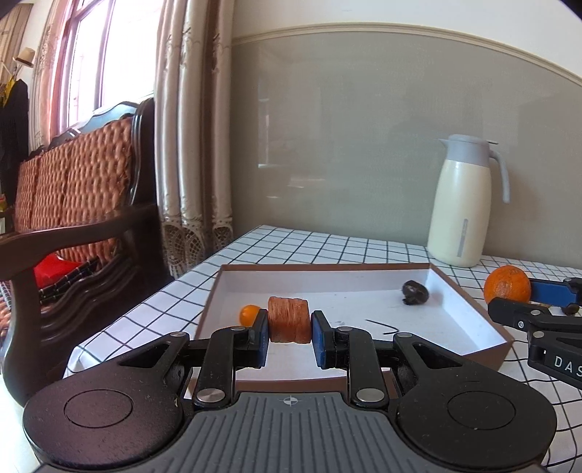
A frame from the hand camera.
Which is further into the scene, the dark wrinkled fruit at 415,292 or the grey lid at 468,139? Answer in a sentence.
Looking at the dark wrinkled fruit at 415,292 and the grey lid at 468,139, the one further back is the grey lid.
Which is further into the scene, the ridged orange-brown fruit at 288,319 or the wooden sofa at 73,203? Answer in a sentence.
Looking at the ridged orange-brown fruit at 288,319 and the wooden sofa at 73,203, the one further back is the wooden sofa.
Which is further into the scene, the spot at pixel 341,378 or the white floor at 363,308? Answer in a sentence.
Looking at the spot at pixel 341,378 and the white floor at 363,308, the one further back is the white floor at 363,308.
